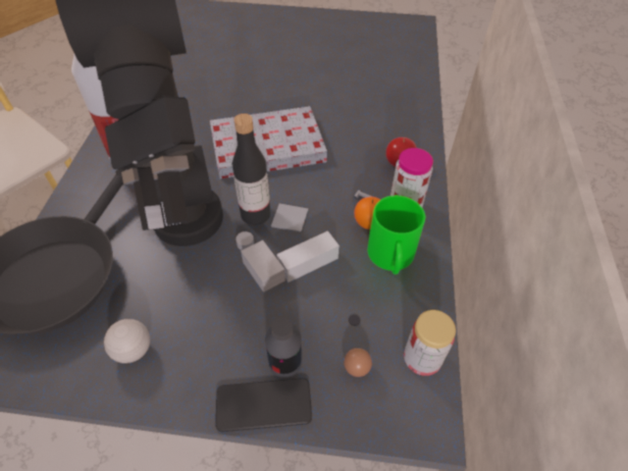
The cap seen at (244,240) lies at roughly 90.1 cm from the camera.
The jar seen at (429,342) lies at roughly 67.9 cm from the camera.
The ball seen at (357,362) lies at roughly 73.0 cm from the camera.
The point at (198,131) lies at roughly 111.7 cm from the camera.
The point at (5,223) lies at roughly 215.8 cm from the camera.
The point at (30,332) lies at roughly 75.2 cm from the camera.
